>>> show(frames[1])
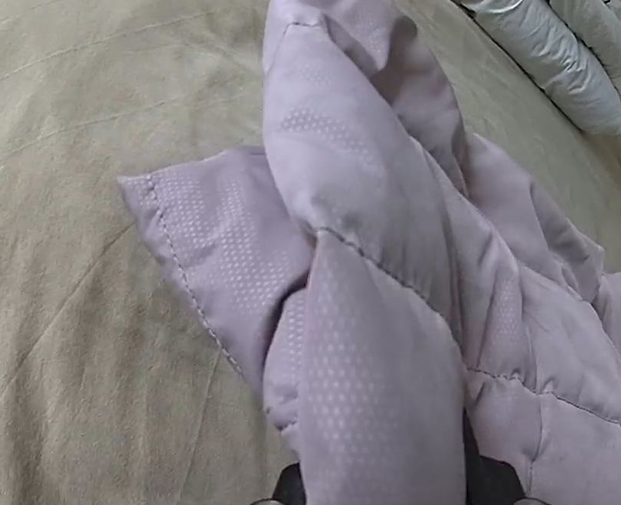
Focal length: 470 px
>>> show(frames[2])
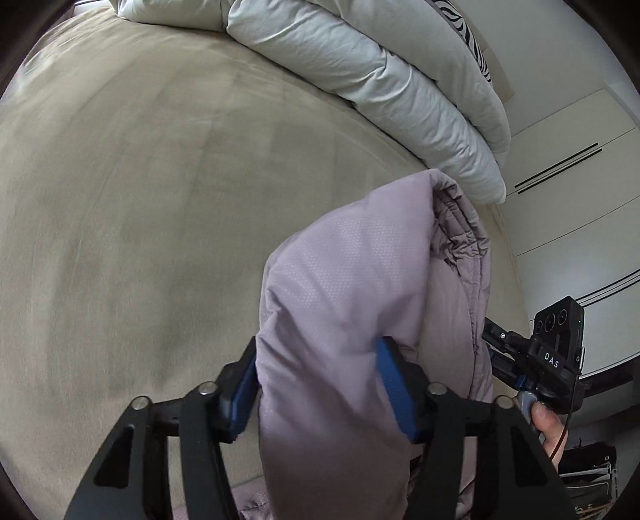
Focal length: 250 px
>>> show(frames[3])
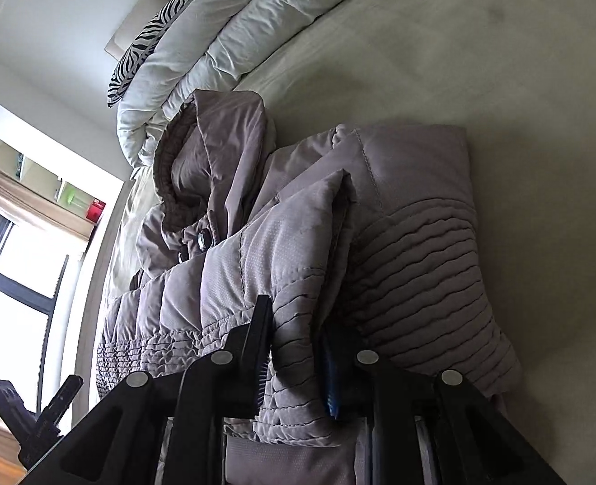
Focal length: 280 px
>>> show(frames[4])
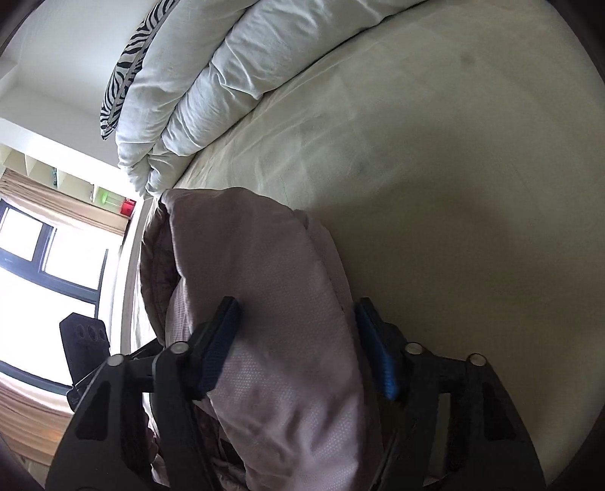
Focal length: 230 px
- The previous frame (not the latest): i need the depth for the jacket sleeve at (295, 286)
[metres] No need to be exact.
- It's about 0.10 m away.
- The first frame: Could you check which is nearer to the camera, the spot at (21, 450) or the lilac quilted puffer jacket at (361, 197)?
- The lilac quilted puffer jacket at (361, 197) is closest.
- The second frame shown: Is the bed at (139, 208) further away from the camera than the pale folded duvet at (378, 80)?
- Nope
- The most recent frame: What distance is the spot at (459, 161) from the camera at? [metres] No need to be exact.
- It's 0.11 m away.
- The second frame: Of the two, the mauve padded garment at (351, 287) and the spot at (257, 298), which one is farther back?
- The spot at (257, 298) is farther.
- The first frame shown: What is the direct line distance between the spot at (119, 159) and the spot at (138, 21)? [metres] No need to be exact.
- That's roughly 0.10 m.
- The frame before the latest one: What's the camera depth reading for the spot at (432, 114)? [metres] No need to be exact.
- I'd estimate 0.20 m.
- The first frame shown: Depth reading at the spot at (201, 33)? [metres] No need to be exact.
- About 0.27 m from the camera.
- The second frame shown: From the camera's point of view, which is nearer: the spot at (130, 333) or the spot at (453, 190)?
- That would be the spot at (130, 333).
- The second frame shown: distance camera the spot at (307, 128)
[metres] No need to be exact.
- I'd estimate 0.23 m.
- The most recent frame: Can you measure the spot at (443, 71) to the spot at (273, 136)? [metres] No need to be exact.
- They're about 0.21 m apart.
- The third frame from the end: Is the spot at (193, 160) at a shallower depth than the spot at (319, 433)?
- Nope
